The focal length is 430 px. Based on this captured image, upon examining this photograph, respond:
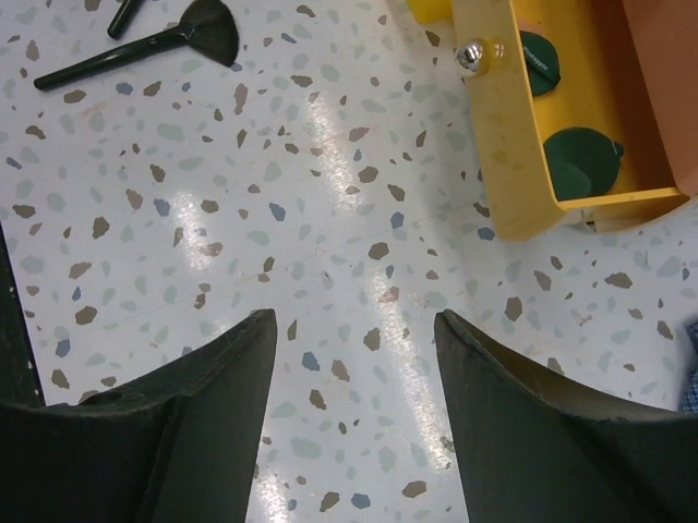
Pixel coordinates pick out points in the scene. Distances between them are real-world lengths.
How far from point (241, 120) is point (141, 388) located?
0.359 m

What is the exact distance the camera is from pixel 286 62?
1.330 feet

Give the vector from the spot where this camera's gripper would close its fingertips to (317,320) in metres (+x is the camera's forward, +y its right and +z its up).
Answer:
(0.223, -0.033, -0.028)

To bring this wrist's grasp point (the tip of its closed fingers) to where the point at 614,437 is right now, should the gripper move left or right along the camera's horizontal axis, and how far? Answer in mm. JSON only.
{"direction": "right", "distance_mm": 29}

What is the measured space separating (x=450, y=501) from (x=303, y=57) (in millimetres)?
420

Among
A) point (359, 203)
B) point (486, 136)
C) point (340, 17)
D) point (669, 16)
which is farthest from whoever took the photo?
point (340, 17)

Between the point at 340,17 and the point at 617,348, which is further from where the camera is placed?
the point at 340,17

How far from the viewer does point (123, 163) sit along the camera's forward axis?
0.386 meters

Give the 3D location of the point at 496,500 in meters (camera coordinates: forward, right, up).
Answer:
(0.085, 0.028, -0.047)

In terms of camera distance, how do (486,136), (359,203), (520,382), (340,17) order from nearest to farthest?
(520,382)
(486,136)
(359,203)
(340,17)

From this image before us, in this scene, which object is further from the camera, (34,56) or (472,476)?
(34,56)

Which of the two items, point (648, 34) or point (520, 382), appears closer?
point (520, 382)

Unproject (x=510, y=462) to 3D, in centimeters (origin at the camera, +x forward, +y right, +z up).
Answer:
(7.6, 2.8, -3.5)

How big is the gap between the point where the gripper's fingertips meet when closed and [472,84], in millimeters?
207

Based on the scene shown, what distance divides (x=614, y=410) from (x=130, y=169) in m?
0.419

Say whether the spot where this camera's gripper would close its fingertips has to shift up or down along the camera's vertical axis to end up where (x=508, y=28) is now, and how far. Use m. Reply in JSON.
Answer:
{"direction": "up", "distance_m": 0.148}

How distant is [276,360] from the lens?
36.6 cm

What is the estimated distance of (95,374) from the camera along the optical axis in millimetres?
359

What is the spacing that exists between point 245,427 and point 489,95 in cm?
23.7

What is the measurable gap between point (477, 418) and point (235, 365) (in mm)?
58

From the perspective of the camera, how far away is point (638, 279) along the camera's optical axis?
388mm

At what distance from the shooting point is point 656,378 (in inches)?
14.78

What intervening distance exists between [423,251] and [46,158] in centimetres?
35.1

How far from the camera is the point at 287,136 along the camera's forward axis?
39.5 centimetres

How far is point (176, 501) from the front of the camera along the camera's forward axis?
0.235ft

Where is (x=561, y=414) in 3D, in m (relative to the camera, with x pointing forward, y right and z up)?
(0.059, 0.028, -0.020)

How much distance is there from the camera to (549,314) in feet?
1.248
